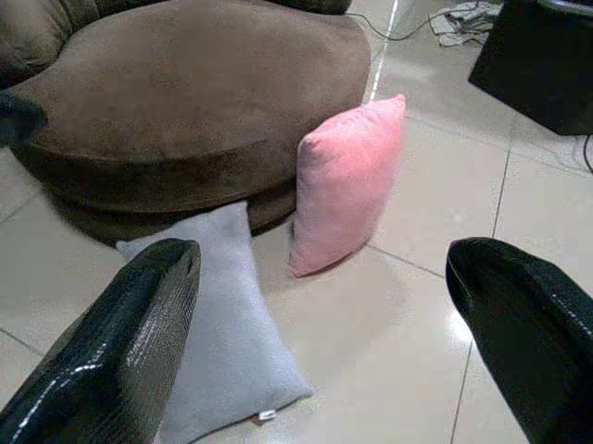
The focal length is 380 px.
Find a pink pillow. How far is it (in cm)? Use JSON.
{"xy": [346, 162], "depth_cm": 65.8}
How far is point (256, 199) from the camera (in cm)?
80.1
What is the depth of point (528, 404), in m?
0.075
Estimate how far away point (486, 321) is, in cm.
8.7
